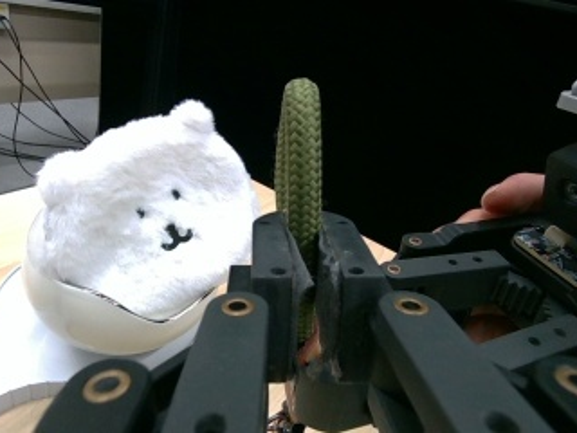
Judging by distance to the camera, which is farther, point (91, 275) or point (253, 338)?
point (91, 275)

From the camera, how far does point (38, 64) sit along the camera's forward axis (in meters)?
1.287

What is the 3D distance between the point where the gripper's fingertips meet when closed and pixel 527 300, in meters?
0.089

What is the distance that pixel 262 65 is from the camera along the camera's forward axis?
1087 mm

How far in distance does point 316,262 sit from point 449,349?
5.1 cm

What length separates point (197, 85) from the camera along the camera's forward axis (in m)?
1.227

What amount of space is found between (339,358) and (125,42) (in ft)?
4.466

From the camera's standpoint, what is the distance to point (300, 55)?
1.021 meters

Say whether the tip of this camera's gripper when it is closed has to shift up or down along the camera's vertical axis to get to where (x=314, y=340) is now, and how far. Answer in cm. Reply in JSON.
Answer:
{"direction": "down", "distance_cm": 2.3}

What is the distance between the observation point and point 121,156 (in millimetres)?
226

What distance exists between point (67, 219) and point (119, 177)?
0.123ft

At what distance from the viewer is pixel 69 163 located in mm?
209

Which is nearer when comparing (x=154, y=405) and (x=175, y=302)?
(x=154, y=405)

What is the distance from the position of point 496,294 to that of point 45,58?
1.574 m

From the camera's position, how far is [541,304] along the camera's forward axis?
5.51 inches

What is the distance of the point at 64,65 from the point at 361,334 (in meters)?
1.609

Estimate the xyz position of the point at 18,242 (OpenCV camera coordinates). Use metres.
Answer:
(-0.255, 0.025, 0.354)

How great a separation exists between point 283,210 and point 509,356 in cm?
6.9

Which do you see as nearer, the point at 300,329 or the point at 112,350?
the point at 300,329

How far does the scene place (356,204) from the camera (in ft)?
3.487

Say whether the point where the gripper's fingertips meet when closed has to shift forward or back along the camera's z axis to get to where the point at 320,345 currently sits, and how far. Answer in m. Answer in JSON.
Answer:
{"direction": "back", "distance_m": 0.021}

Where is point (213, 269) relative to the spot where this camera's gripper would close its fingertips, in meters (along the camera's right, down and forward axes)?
(-0.056, 0.029, 0.154)

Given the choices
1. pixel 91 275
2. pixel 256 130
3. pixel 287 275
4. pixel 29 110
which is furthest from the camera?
pixel 29 110

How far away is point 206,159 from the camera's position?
0.873 ft

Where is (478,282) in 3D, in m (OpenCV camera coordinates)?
(0.070, 0.024, 0.148)

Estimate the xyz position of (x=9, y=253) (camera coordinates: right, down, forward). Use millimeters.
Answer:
(-252, 34, 339)

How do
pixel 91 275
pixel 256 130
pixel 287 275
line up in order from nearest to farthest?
pixel 287 275 < pixel 91 275 < pixel 256 130
